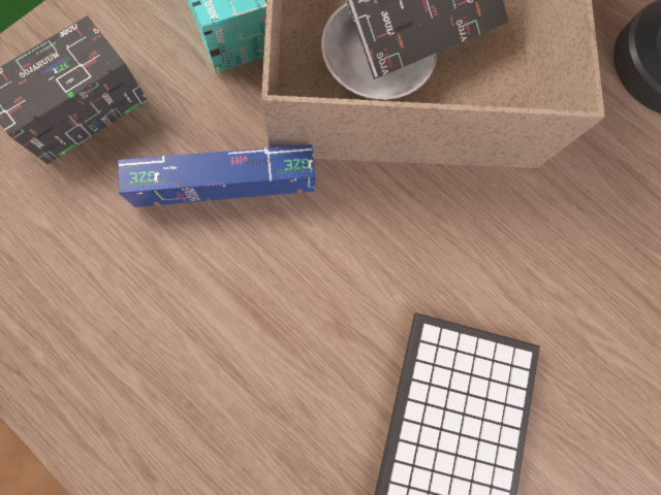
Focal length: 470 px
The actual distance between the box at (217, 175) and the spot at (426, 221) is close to 22.4 cm.
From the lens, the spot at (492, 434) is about 44.9 cm away.
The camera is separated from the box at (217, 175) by 45.6 cm.
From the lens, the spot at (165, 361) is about 46.0 cm away.
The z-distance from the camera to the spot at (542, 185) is 52.5 cm.
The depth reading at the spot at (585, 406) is 47.6 cm.
